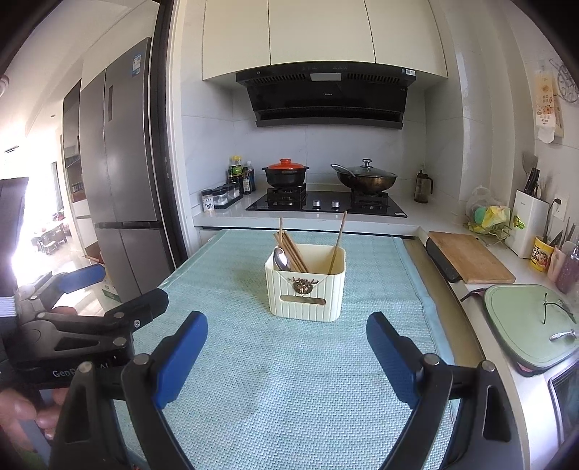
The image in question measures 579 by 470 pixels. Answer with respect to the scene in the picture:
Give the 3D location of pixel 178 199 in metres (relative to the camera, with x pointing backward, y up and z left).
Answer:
(-0.908, 0.229, 0.485)

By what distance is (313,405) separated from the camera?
11.43 inches

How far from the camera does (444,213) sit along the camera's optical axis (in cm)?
91.7

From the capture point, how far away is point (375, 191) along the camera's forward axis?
1.000 metres

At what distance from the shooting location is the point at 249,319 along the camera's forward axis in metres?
0.486

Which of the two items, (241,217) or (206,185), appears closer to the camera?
(241,217)

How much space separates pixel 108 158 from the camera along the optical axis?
3.007 ft

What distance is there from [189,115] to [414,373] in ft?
3.830

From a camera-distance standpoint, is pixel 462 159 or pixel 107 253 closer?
pixel 462 159

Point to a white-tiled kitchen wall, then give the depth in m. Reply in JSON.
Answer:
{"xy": [326, 152], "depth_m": 1.281}

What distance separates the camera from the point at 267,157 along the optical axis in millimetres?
1368

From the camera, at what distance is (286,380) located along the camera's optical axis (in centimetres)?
33.8

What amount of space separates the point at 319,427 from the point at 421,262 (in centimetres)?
61.7

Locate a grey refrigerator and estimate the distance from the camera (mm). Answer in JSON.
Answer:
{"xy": [118, 180], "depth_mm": 958}

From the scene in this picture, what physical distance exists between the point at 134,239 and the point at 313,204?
1.044 metres

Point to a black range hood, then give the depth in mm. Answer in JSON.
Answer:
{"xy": [328, 95], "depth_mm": 977}

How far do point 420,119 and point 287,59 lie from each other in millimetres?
880

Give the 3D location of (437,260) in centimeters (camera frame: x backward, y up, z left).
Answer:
(-59.1, -3.4, -48.4)

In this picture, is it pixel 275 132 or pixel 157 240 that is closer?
pixel 157 240

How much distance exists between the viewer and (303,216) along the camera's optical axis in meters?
0.921
